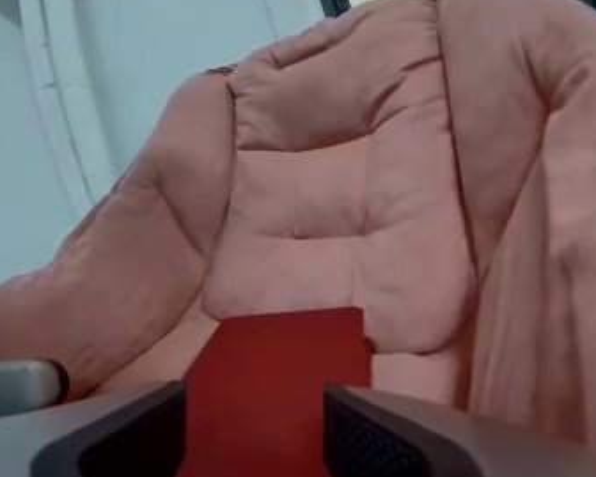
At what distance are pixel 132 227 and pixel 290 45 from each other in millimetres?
367

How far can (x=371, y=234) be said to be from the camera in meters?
0.314

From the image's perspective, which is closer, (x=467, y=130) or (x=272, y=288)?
(x=467, y=130)

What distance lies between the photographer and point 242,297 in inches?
13.54

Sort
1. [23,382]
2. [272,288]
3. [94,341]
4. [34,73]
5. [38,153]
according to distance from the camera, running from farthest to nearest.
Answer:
[38,153]
[34,73]
[272,288]
[94,341]
[23,382]

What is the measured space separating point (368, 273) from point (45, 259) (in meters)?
1.171

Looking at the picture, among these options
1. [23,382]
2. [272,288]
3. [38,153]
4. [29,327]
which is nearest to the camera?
[23,382]

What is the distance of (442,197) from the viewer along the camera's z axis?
263mm

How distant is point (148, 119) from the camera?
713 millimetres

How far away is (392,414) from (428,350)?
0.630ft

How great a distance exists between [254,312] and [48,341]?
0.242 m

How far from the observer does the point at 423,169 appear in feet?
0.921

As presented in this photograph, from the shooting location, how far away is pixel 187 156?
0.397 m

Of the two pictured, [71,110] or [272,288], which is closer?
[272,288]

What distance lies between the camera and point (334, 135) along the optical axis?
1.226 feet

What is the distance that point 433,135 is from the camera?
286 mm

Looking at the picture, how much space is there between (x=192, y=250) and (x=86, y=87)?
25.47 inches

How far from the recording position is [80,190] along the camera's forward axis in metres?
0.652

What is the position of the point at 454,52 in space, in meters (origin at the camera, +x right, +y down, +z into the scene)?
(0.187, -0.214, 0.260)

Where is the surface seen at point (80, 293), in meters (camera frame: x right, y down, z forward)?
(-0.239, 0.059, 0.231)

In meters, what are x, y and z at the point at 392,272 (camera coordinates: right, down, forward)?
(0.096, 0.033, 0.265)

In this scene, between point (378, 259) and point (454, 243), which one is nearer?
point (454, 243)

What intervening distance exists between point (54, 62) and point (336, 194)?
35.31 inches
